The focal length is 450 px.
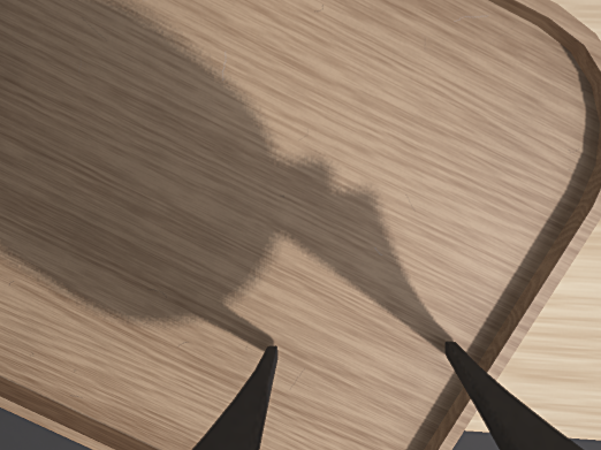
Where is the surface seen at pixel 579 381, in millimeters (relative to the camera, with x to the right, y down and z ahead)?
(86, 48, 135)

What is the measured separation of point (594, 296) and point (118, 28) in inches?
6.08

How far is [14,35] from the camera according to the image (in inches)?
5.10

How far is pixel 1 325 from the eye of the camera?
0.479 ft

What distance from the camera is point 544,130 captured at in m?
0.120

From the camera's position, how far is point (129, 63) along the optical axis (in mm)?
128

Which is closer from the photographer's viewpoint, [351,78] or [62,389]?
[351,78]

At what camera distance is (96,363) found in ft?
0.477

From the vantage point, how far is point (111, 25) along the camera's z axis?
12.7cm

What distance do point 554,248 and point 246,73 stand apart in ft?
0.320

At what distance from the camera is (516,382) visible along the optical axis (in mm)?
137

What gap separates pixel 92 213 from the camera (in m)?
0.137

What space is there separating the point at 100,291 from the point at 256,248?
50mm

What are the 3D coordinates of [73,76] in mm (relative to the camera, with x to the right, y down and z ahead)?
(-63, -41, 130)

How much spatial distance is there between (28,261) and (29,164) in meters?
0.030

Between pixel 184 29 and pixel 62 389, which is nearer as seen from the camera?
pixel 184 29
